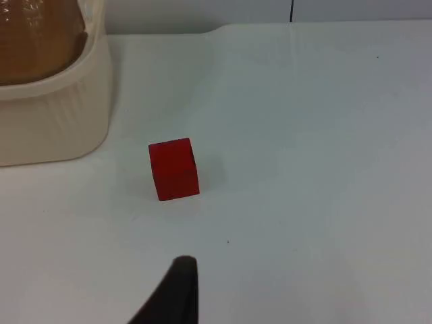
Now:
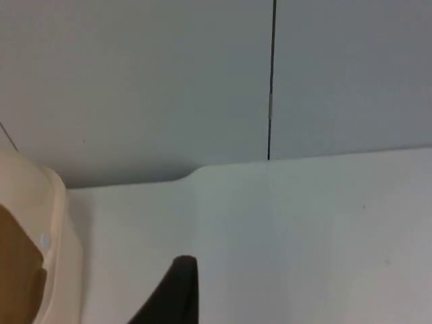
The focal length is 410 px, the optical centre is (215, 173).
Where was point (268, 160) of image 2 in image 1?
[291, 22]
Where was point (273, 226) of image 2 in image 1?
[292, 67]
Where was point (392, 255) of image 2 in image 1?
[402, 89]
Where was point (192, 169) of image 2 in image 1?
[217, 27]
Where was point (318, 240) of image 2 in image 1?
[333, 77]
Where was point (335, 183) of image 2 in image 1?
[353, 41]
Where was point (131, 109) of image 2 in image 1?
out of view
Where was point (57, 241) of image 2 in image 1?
[97, 19]
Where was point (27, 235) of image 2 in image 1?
out of view
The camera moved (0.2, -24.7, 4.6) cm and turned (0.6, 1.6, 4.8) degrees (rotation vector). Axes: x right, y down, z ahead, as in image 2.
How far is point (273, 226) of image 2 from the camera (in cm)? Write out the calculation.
Match in image 1: (292, 67)
Lens distortion: small
Without the rotation = (292, 67) rotated by (-0.6, -1.6, -4.8) degrees = (271, 66)
Parallax in y = 66 - 226 = -160 px
Pixels from centre = 66 - 173 = -107 px
Depth = (focal length * move down - pixels from centre * move ahead) / parallax = (410 * (-24.7) - (-107) * 4.6) / (-160) = (-10127 - (-492.2)) / (-160) = -9634.8 / (-160) = 60.2 cm
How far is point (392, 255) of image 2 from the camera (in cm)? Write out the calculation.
Match in image 1: (402, 89)
Lens distortion: small
Without the rotation = (402, 89) rotated by (-0.6, -1.6, -4.8) degrees = (381, 80)
Parallax in y = 80 - 255 = -175 px
Pixels from centre = 80 - 173 = -93 px
Depth = (focal length * move down - pixels from centre * move ahead) / parallax = (410 * (-24.7) - (-93) * 4.6) / (-175) = (-10127 - (-427.8)) / (-175) = -9699.2 / (-175) = 55.4 cm
